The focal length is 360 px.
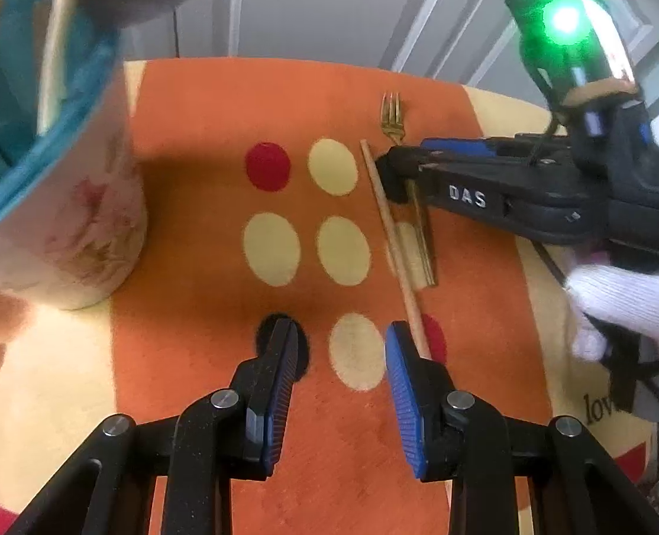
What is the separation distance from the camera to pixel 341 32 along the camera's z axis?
0.488 m

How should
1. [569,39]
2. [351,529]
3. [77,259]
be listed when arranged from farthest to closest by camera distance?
[351,529] > [77,259] > [569,39]

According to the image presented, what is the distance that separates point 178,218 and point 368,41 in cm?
48.7

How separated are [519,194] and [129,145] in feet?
0.489

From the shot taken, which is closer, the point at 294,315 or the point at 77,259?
the point at 77,259

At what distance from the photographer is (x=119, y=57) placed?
8.6cm

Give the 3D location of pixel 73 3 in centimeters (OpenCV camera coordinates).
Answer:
(-7.0, -6.9, 6.0)

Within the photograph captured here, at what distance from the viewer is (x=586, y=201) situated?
10.2cm

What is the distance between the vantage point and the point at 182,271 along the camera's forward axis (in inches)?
7.14

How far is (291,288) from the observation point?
7.54 inches

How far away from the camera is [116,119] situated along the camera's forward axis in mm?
97

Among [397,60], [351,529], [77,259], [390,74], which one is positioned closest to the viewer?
[77,259]

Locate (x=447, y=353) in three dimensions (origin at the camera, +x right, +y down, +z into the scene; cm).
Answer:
(6.7, 5.0, 19.8)

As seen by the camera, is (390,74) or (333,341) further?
(390,74)

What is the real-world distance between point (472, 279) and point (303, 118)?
0.502 feet

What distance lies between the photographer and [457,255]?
0.221 meters

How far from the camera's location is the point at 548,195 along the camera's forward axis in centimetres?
10.8

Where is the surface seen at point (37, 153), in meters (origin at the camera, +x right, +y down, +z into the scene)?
(-0.074, -0.027, 0.067)

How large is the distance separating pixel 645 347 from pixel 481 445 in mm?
129

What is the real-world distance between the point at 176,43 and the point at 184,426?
59.9cm

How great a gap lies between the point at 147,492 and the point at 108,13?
12.2 centimetres

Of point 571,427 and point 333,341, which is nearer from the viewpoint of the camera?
point 571,427

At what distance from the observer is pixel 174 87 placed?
0.217 meters
